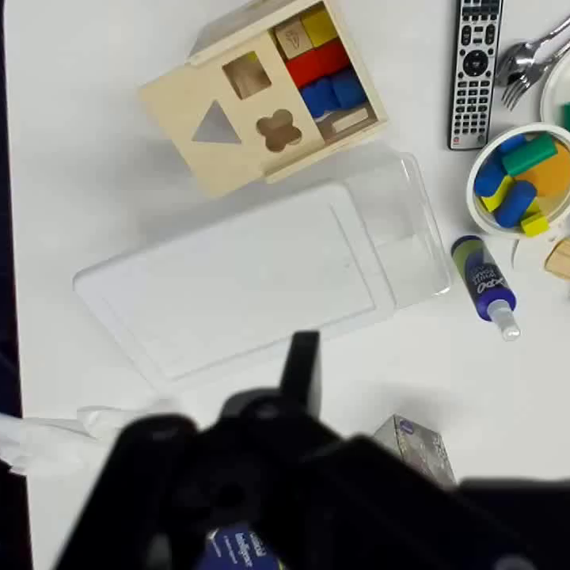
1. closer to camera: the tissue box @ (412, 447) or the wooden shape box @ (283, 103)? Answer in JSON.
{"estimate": "wooden shape box"}
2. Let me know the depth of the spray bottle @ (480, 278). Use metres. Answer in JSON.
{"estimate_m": 0.744}
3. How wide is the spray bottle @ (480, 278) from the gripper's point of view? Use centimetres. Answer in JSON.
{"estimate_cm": 4.9}
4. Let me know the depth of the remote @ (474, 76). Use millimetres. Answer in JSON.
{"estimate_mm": 676}
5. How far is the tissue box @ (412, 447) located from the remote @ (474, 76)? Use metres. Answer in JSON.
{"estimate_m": 0.586}
